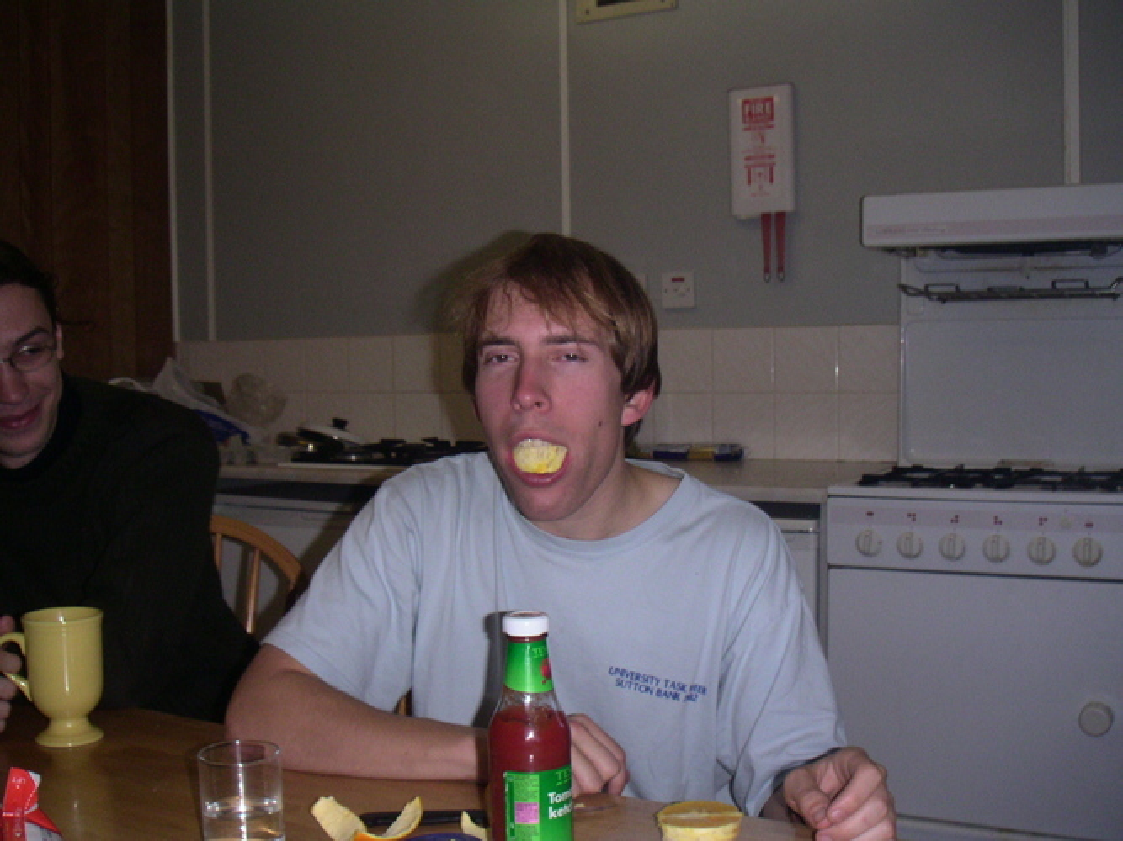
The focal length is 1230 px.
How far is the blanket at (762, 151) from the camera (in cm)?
285.2
